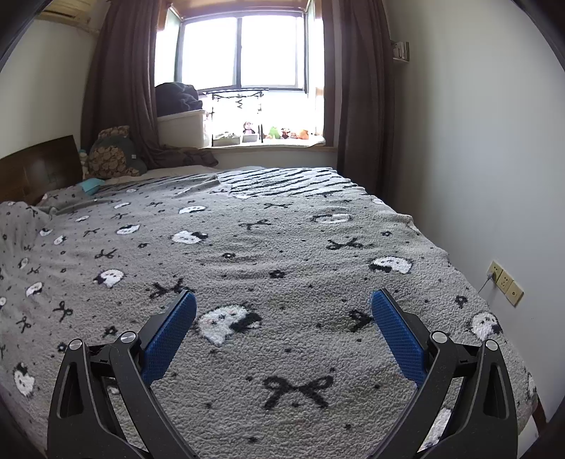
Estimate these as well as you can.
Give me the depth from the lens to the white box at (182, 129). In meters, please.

1.42 m.

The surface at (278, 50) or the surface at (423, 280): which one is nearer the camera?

The surface at (423, 280).

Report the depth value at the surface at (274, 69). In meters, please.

1.85 m.

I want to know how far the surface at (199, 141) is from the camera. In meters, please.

1.51 m.

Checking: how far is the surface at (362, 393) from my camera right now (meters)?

0.19 m.

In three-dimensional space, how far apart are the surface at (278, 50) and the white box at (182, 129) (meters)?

1.41 m.

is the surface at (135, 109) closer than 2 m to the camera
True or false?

True.

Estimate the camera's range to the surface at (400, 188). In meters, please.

1.50 m.

